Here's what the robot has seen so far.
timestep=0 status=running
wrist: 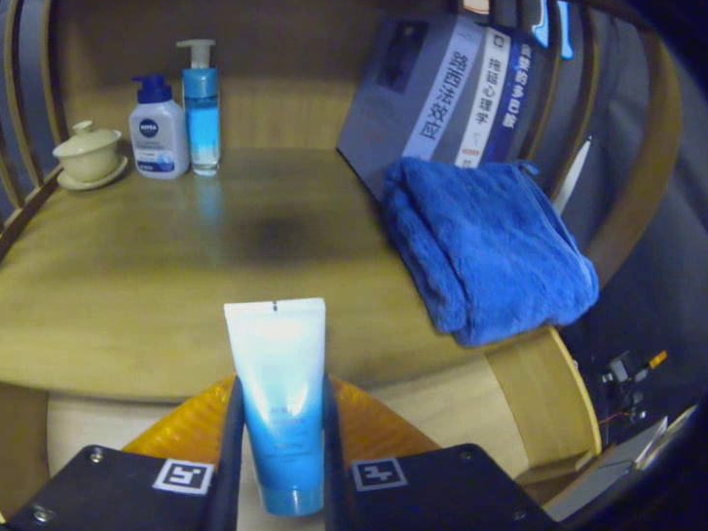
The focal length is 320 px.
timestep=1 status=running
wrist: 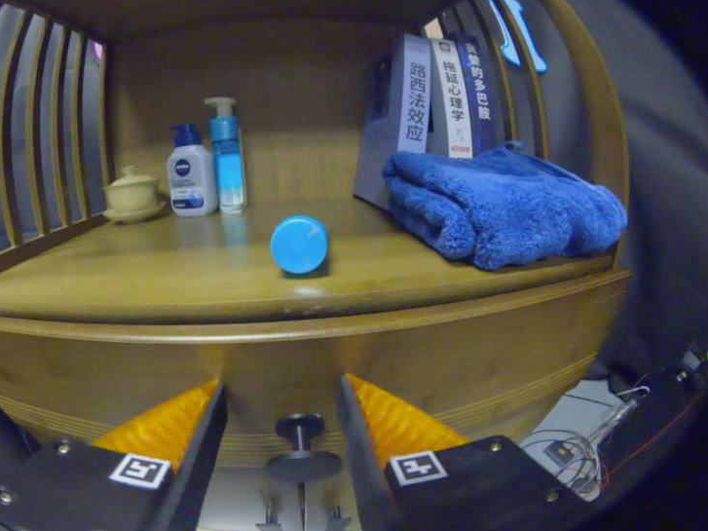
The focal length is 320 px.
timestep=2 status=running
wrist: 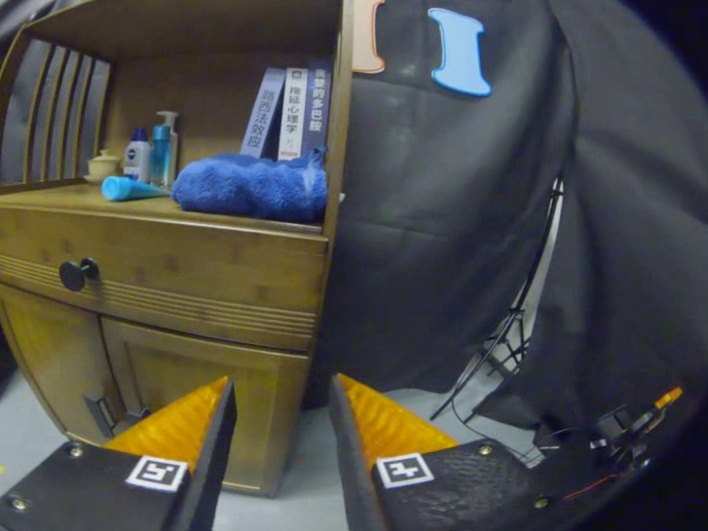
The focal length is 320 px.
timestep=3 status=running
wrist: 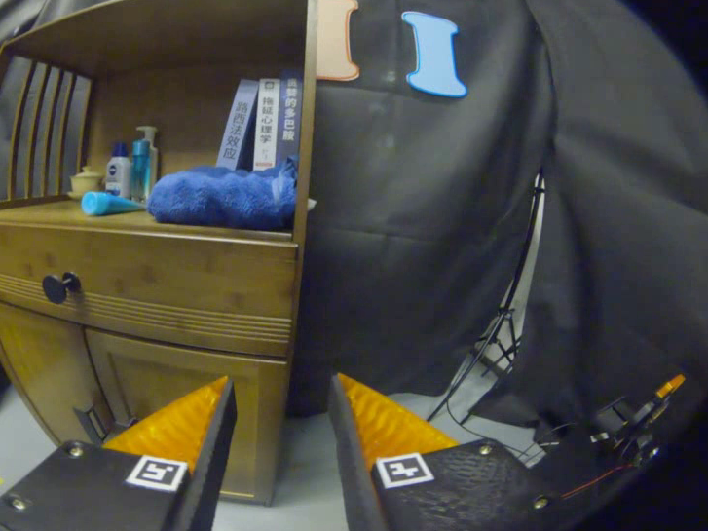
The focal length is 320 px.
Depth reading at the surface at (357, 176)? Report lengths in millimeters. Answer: 688 millimeters
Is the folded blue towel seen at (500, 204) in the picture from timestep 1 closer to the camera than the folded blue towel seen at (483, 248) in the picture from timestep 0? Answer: yes
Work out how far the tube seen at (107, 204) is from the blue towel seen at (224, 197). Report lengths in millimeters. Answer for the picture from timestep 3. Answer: 183 millimeters
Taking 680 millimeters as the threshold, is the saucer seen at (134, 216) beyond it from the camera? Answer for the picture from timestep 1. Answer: no
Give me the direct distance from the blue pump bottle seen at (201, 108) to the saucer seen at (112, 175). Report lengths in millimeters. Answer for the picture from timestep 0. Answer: 132 millimeters
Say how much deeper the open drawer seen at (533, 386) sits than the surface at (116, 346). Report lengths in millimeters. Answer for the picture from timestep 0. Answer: 136 millimeters
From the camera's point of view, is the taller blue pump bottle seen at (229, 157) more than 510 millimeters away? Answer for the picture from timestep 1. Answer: no
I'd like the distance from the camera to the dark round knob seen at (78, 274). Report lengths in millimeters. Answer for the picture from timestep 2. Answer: 246 millimeters
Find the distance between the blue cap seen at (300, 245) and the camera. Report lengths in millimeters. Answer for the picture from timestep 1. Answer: 168 millimeters
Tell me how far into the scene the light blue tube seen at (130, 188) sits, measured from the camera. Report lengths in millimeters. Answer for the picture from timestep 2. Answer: 314 millimeters
